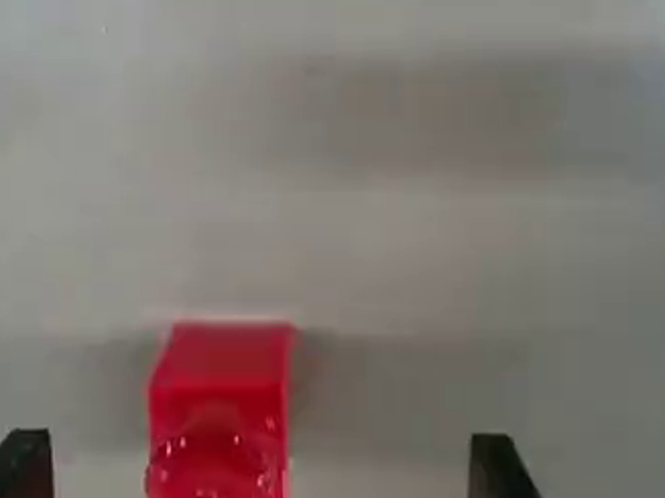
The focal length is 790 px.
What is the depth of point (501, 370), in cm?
20.2
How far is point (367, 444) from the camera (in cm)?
20.5
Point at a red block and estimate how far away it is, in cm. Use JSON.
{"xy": [218, 383], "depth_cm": 16.9}
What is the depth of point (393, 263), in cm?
19.7
